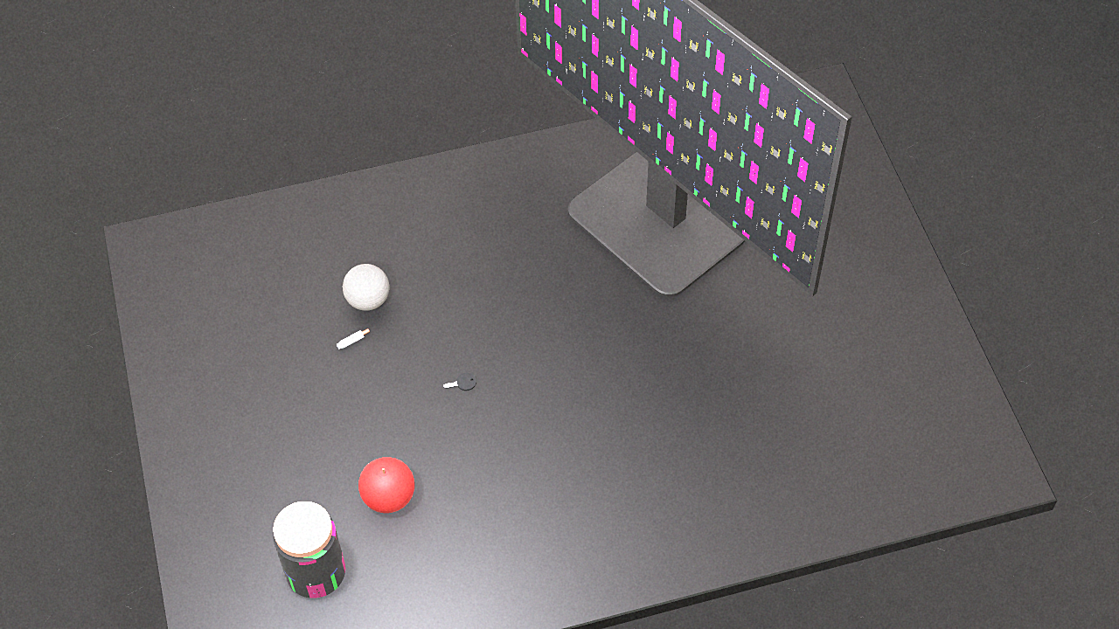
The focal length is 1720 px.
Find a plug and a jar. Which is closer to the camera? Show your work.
Plug: pixel (351, 339), depth ≈ 233.6 cm
Jar: pixel (309, 549), depth ≈ 203.2 cm
Compare the depths: 203.2 < 233.6
Closer to the camera: jar
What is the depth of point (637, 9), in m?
2.13
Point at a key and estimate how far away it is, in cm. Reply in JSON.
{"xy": [463, 382], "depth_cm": 230.4}
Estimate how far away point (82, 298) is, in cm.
346.5
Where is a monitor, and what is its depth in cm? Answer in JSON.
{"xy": [691, 137], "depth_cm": 221.8}
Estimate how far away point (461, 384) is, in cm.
230.2
